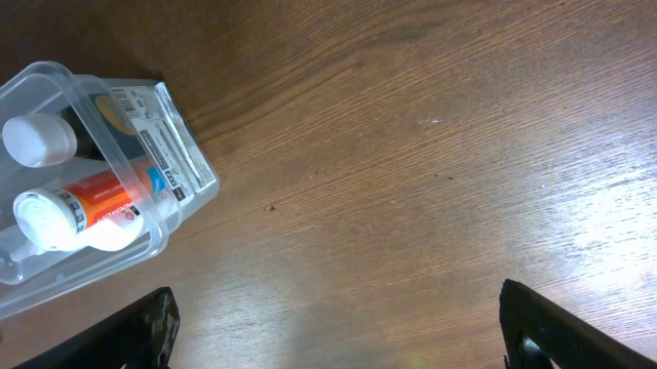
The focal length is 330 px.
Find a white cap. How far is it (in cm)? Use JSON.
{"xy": [39, 138], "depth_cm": 18.9}
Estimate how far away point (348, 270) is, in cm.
30.3
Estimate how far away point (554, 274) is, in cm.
26.1
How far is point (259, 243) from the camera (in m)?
0.32
